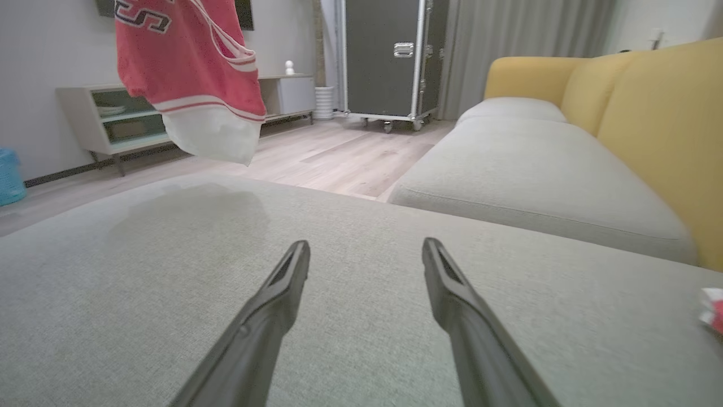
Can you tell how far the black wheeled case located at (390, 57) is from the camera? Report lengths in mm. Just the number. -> 2318
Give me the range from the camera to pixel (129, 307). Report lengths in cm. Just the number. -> 23.6
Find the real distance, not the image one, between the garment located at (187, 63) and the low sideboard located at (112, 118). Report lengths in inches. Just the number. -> 68.9
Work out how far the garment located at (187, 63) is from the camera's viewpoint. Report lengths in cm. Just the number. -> 34.4
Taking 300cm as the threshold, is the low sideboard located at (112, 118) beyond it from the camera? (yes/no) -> no
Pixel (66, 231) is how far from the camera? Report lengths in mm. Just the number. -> 355
